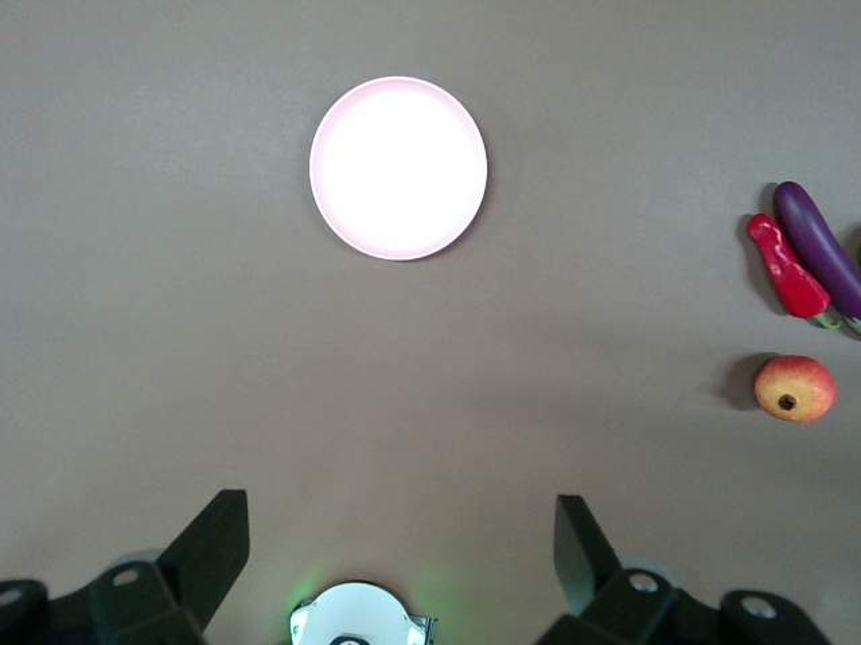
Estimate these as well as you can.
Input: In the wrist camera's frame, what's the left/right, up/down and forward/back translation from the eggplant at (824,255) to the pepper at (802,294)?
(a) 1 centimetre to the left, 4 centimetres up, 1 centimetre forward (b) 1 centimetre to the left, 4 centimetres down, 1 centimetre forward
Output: b
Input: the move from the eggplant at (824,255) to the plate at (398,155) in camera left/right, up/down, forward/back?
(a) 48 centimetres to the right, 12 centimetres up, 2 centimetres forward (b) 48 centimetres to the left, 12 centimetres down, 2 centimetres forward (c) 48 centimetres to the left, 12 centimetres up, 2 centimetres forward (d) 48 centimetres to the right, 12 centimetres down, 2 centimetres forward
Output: c
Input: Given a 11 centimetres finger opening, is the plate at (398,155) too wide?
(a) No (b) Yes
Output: b
